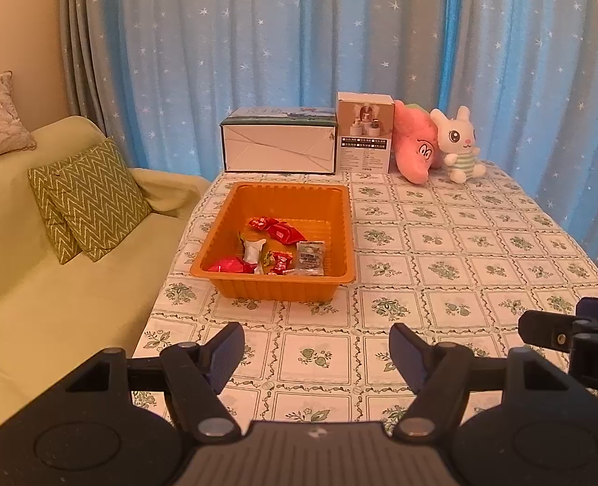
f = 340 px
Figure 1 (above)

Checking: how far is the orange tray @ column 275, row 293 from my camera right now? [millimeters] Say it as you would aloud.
Four hundred sixty-two millimetres
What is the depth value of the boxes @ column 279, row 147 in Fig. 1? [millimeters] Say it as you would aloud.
Seven hundred ninety-one millimetres
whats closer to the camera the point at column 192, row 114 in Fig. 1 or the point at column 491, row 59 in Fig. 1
The point at column 491, row 59 in Fig. 1
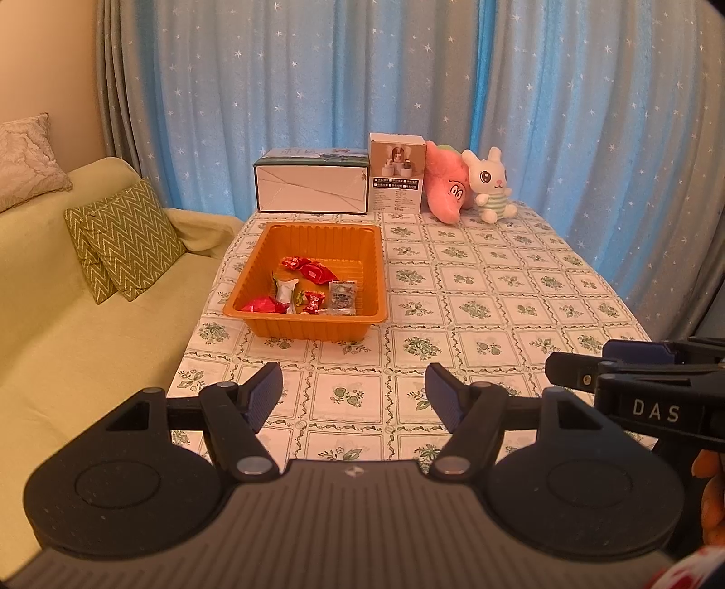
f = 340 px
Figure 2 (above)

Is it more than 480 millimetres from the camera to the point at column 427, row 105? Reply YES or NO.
YES
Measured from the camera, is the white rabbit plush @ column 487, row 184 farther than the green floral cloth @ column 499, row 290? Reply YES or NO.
YES
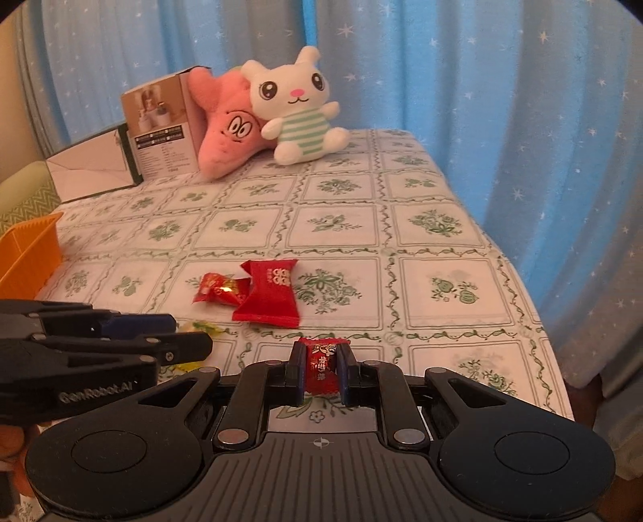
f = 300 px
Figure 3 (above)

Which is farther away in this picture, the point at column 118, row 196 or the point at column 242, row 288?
The point at column 118, row 196
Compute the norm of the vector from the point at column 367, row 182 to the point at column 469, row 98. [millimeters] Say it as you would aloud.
Three hundred eighty-six millimetres
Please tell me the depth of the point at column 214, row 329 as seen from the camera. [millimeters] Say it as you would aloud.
Two hundred thirteen millimetres
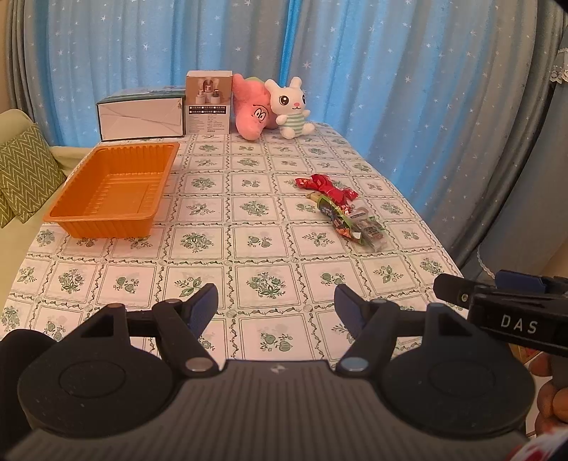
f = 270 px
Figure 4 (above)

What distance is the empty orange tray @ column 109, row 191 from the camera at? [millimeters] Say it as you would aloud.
Four hundred eighty-one millimetres
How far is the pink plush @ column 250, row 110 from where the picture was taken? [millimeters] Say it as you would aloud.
Seven hundred twenty-nine millimetres
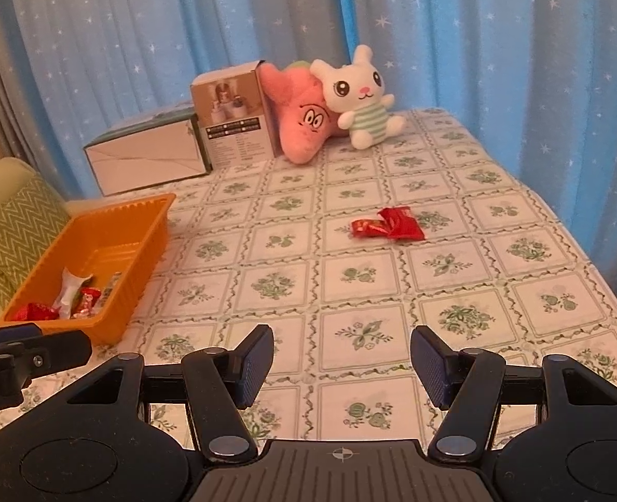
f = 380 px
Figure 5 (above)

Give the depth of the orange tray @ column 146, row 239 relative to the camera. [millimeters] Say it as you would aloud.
Four hundred seventy-four millimetres
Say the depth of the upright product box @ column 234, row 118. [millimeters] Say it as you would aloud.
Seven hundred five millimetres
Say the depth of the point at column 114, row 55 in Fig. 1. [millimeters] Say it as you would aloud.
One thousand one hundred forty-five millimetres
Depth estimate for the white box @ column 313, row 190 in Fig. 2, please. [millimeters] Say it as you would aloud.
Seven hundred eighty-three millimetres
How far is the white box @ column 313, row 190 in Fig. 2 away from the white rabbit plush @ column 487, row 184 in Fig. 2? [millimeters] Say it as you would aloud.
Four hundred twenty-five millimetres
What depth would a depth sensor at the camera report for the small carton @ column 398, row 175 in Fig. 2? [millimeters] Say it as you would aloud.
Seven hundred seventy-nine millimetres
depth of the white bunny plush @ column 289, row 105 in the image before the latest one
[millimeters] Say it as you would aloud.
Seven hundred twelve millimetres
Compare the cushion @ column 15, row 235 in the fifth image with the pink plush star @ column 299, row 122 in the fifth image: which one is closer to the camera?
The pink plush star
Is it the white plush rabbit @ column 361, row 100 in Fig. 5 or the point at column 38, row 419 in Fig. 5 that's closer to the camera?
The point at column 38, row 419 in Fig. 5
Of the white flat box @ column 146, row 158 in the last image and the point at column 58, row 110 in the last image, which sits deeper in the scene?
The point at column 58, row 110 in the last image
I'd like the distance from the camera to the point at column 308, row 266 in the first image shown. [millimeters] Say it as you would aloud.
Five hundred five millimetres
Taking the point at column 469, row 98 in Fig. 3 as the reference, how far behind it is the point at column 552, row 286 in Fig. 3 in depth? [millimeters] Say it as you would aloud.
Two hundred forty-eight millimetres
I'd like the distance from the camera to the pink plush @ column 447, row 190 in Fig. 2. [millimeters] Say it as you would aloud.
Seven hundred ninety-one millimetres
